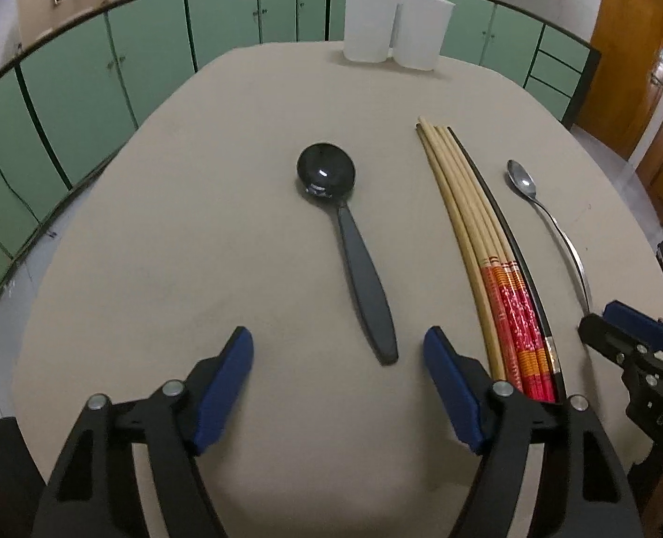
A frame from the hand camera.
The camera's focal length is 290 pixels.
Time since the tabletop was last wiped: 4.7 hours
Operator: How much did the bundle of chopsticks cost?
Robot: I can't tell the price from a photo.
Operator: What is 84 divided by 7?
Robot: It's 12
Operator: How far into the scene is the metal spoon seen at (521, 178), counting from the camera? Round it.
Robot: Roughly 8 in.
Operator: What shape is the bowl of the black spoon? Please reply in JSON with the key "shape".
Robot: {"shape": "round"}
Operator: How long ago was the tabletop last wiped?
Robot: 4.7 hours ago
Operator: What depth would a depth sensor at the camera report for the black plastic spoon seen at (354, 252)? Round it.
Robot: Roughly 6 in.
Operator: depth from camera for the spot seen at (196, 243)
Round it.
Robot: Roughly 6 in.
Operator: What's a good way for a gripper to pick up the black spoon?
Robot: Grip across the middle of its handle
